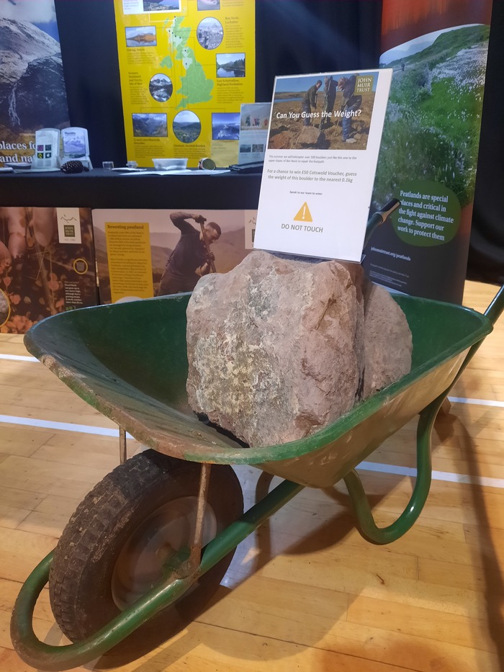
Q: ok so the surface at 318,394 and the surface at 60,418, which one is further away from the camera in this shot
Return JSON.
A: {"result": "surface at 60,418"}
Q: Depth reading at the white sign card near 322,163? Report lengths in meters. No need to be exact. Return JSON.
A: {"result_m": 1.5}
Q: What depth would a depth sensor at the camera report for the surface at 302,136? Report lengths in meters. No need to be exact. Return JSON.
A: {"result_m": 1.6}
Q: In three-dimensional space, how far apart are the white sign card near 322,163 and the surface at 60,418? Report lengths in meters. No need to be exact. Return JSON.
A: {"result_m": 1.2}
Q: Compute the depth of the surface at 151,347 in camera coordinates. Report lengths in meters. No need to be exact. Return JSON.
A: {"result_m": 1.7}
